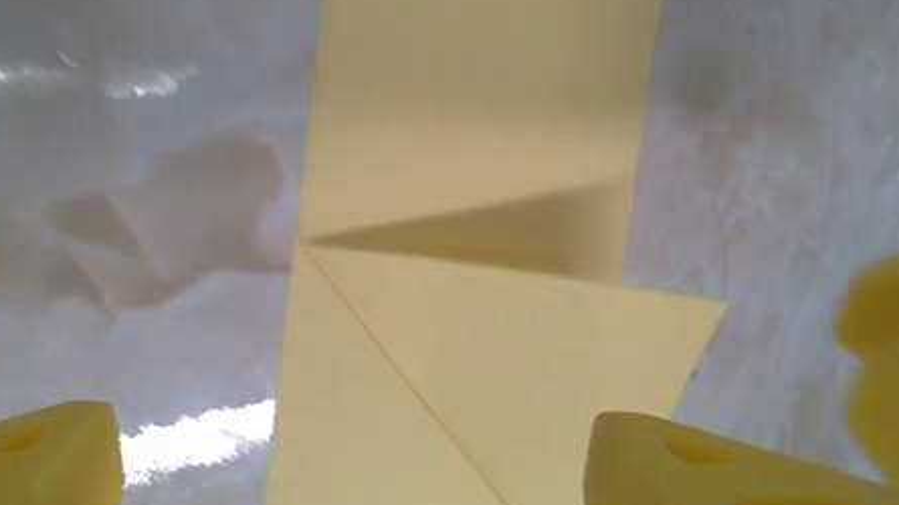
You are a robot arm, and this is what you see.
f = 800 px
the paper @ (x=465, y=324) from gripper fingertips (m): 0.085
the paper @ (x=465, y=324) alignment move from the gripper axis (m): right by 0.024, down by 0.038
